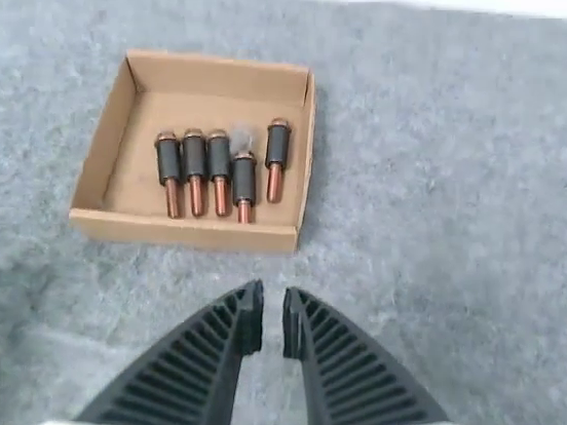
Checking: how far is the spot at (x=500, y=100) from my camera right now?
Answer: Roughly 16.8 inches from the viewpoint.
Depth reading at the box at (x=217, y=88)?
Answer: Looks like 16.1 inches.
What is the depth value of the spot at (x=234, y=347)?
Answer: The depth is 4.1 inches.
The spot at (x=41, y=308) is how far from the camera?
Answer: About 12.6 inches.
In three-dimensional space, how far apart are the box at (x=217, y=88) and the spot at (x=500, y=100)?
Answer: It comes to 10.3 inches.
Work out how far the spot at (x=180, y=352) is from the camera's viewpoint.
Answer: The depth is 3.8 inches.
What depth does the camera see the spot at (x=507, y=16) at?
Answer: 19.1 inches from the camera.
